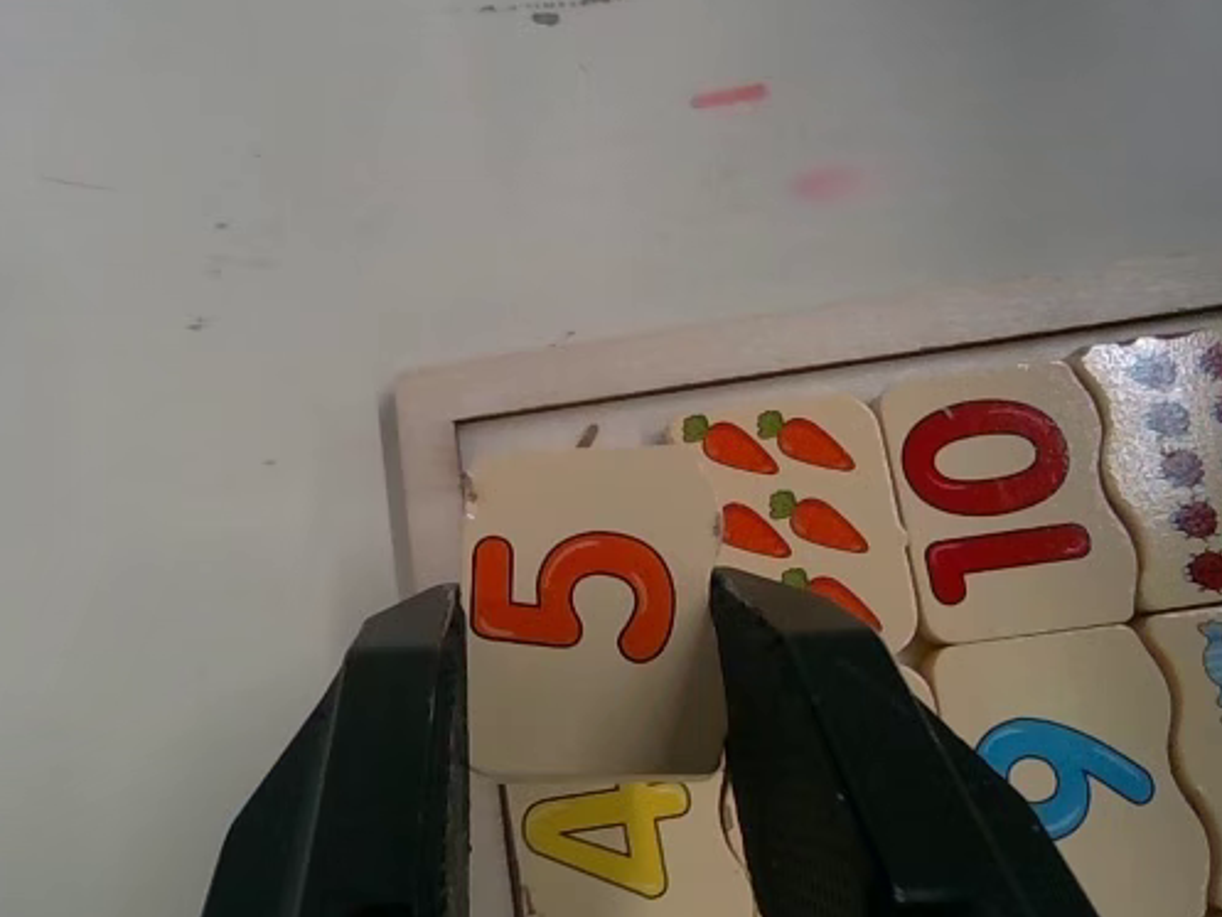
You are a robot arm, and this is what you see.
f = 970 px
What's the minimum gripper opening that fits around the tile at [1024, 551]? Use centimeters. 2.5cm
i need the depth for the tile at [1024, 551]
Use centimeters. 12.4cm
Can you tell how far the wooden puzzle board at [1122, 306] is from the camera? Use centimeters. 13.3cm
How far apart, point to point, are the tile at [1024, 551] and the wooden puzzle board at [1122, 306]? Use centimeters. 4.0cm
